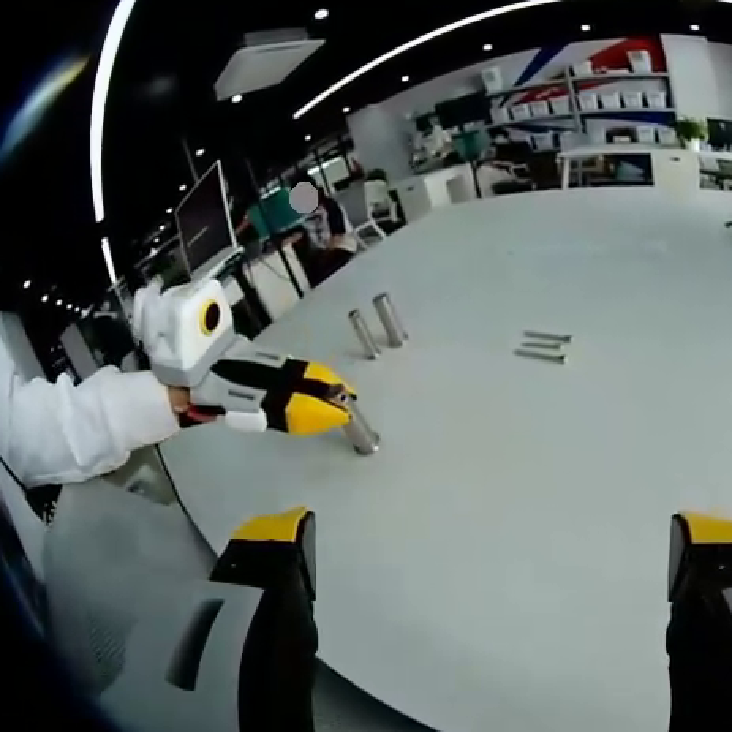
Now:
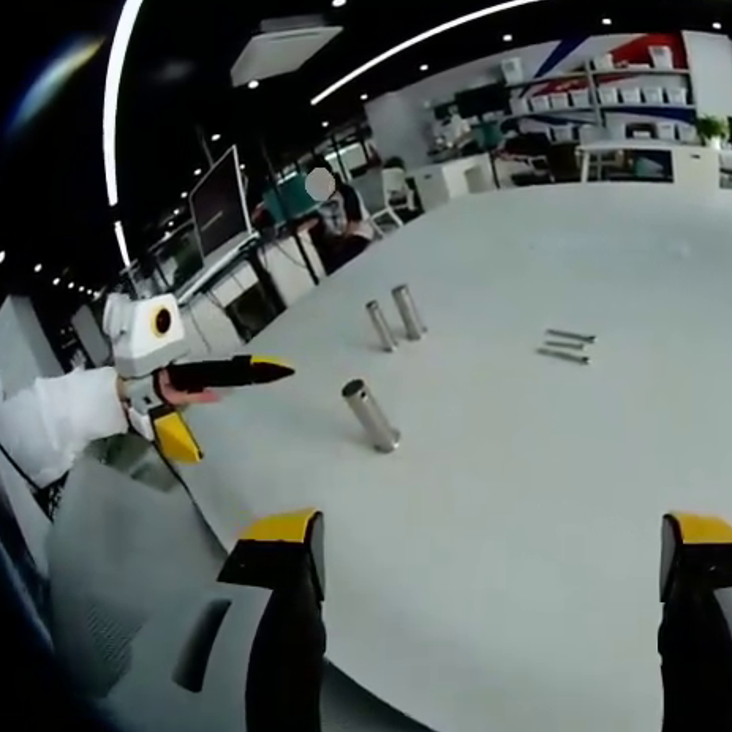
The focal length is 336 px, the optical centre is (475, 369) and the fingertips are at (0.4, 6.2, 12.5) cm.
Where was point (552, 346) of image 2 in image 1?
[529, 347]
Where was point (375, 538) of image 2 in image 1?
[361, 538]
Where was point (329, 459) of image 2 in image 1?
[312, 463]
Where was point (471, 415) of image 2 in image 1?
[452, 416]
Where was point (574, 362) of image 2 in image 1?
[552, 363]
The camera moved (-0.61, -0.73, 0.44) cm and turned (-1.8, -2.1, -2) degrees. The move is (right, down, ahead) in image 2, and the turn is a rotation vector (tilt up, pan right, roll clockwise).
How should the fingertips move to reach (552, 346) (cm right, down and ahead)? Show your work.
Match in image 1: (529, 347)
Lens distortion: small
With the camera's turn undone = (529, 347) rotated by (1.8, 2.1, 2) degrees = (543, 338)
Disparity in x = 543 − 552 = -9 px, too small to triangulate
Depth ≈ 31.8 cm
Right of the camera ≈ 7.5 cm
Down from the camera ≈ -2.2 cm
From the fingertips = (right, down, depth) − fingertips = (7.5, -2.2, 31.8) − (0.4, 6.2, 12.5) = (7.1, -8.4, 19.3) cm
Between the fingers? no
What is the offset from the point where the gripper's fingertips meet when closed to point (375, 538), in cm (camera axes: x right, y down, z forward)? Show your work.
Match in image 1: (361, 538)
Lens distortion: too large to triangulate
Depth ≈ 20.4 cm
Right of the camera ≈ -6.9 cm
Down from the camera ≈ 11.7 cm
From the fingertips = (right, down, depth) − fingertips = (-6.9, 11.7, 20.4) − (0.4, 6.2, 12.5) = (-7.3, 5.5, 7.9) cm
Between the fingers? no
